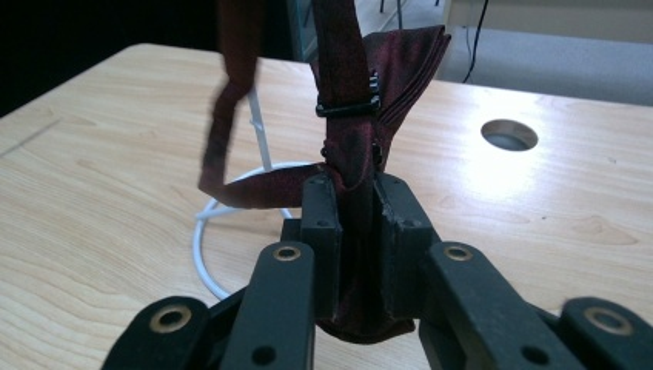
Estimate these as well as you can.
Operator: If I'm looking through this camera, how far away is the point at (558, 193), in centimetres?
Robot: The camera is 26 cm from the point at (558, 193).
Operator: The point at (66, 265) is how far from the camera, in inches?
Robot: 10 in.
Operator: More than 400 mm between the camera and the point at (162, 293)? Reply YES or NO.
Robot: NO
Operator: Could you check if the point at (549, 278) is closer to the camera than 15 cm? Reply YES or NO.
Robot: NO
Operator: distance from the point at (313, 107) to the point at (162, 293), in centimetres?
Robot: That's roughly 23 cm.
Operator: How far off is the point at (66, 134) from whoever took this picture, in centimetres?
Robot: 36 cm, roughly.
